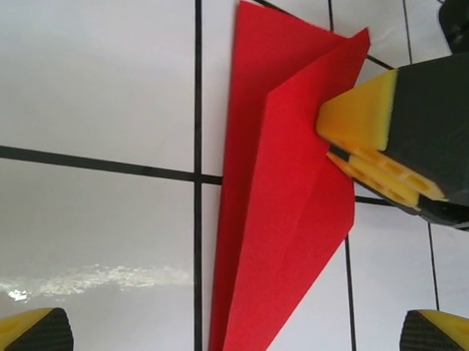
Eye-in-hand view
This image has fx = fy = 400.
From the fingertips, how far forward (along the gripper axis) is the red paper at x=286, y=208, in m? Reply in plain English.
0.085 meters.

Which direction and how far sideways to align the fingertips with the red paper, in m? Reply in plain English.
Close to 0.023 meters to the right.

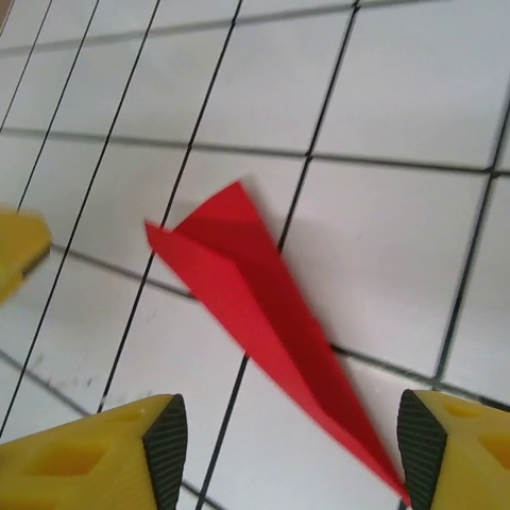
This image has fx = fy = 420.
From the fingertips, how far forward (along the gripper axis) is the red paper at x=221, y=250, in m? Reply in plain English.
0.159 meters.

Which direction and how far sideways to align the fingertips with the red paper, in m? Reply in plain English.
Close to 0.039 meters to the left.

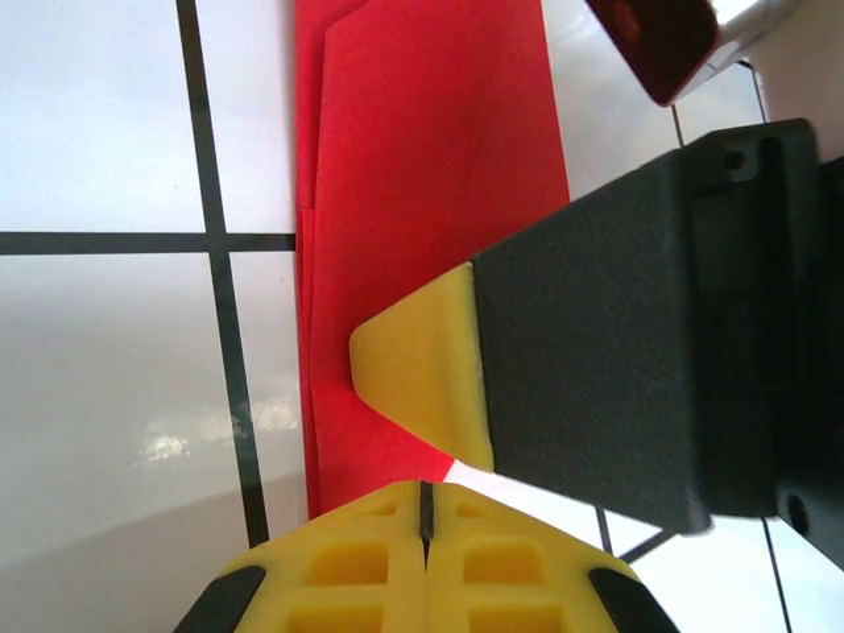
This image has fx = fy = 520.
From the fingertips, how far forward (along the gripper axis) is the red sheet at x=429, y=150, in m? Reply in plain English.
0.076 meters.

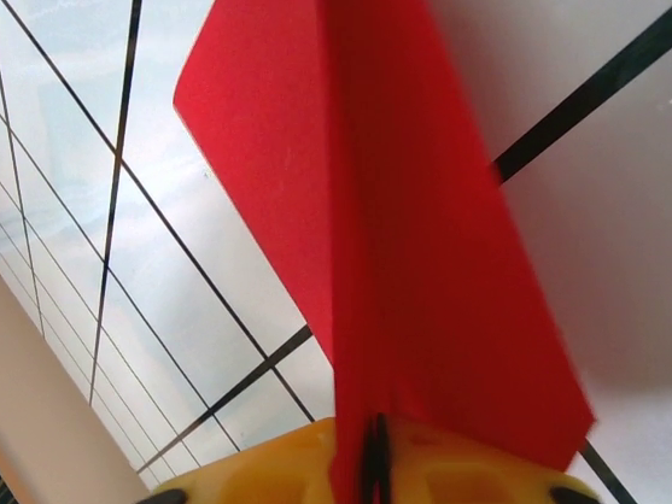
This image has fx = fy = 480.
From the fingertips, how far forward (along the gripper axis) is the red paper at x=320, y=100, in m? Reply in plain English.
0.037 meters.

